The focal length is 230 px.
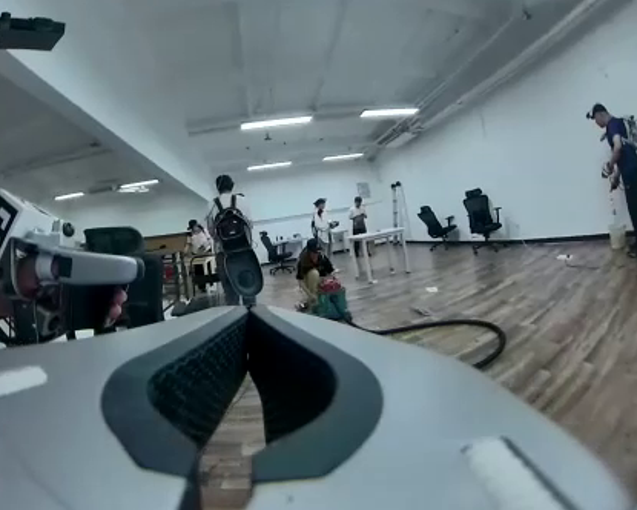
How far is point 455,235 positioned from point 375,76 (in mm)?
3847

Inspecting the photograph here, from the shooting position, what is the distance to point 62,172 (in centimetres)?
320.6

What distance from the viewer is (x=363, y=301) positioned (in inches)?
122.52

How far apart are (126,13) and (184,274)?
12.599 feet

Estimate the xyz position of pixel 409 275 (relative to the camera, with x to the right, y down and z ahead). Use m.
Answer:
(1.440, 0.355, 3.871)

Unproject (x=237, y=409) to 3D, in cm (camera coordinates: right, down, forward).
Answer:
(-43.6, 98.1, 132.9)

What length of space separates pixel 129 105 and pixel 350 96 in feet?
13.64

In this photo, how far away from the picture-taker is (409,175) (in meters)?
6.22

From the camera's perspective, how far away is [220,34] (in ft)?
6.35

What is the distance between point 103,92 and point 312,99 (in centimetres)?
382.7

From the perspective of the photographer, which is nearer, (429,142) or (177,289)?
(177,289)

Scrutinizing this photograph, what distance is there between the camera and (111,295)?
186 millimetres

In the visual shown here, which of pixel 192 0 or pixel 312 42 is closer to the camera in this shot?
pixel 192 0

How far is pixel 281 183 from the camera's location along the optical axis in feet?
19.06

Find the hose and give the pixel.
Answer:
(502,341)

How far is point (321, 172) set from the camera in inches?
237.95

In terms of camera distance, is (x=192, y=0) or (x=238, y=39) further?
(x=238, y=39)

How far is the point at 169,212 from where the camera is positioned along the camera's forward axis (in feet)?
15.78
